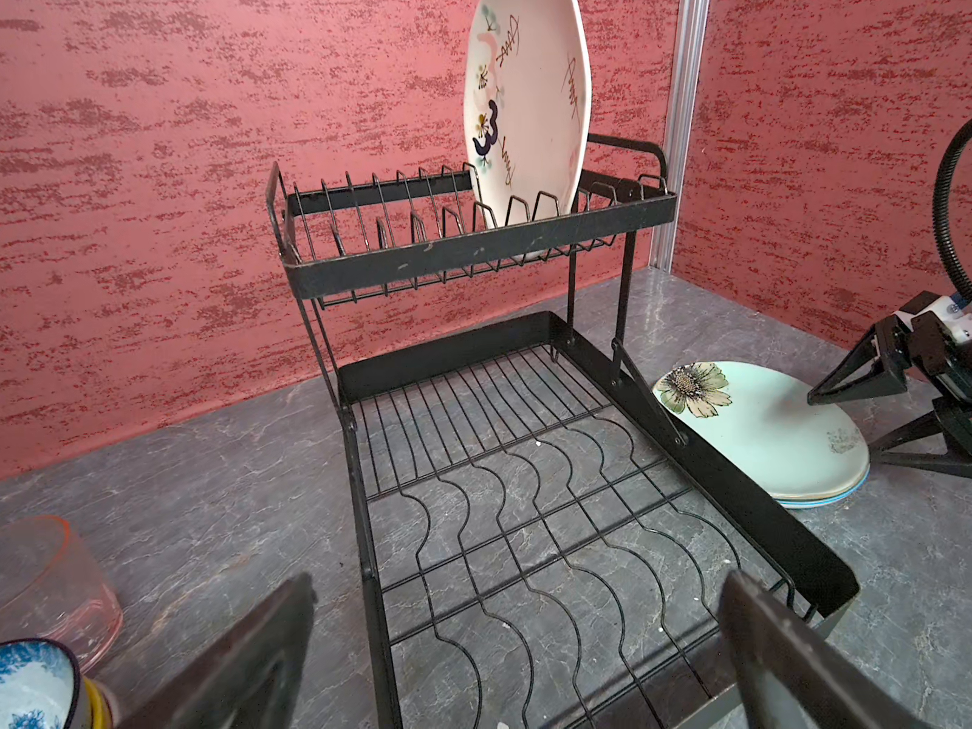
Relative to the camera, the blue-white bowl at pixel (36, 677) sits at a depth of 8 inches.
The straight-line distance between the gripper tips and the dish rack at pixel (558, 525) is 11 inches.
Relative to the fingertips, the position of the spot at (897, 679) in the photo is lower.
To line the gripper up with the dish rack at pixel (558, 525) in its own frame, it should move 2 inches right and 7 inches down.
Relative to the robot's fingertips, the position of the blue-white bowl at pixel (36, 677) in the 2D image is lower.
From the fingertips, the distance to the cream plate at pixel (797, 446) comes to 17 inches.
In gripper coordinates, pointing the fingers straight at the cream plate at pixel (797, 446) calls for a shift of 11 inches right and 7 inches down.
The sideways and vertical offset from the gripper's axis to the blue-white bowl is 10 inches left and 6 inches down.
